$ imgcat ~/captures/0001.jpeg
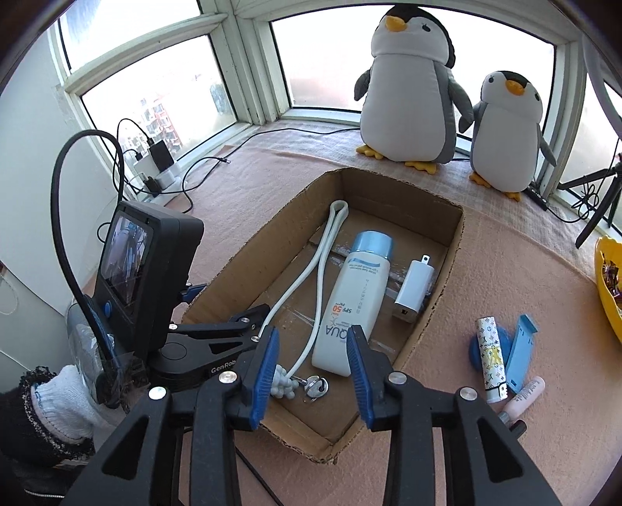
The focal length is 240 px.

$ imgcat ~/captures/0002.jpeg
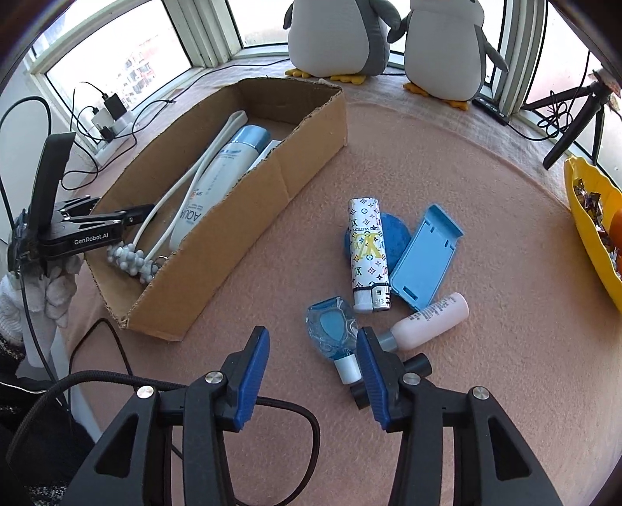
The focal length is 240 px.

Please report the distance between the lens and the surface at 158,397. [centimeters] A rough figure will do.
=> 6 cm
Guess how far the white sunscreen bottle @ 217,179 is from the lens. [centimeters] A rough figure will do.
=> 18 cm
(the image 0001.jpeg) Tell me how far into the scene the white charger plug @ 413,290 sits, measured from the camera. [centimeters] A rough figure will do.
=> 19 cm
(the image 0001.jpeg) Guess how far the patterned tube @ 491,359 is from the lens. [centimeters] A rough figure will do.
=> 16 cm
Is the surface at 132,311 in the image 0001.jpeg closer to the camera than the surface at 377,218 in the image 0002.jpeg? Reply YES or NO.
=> YES
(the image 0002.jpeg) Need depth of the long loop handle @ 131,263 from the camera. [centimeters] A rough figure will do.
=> 16 cm
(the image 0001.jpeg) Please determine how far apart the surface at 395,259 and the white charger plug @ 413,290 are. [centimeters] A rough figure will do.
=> 7 cm
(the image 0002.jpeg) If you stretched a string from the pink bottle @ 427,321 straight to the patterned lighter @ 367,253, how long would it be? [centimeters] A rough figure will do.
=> 6 cm
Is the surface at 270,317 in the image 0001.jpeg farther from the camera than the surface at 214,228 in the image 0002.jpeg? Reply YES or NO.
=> YES
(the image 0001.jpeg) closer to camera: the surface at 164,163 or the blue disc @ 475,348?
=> The blue disc @ 475,348
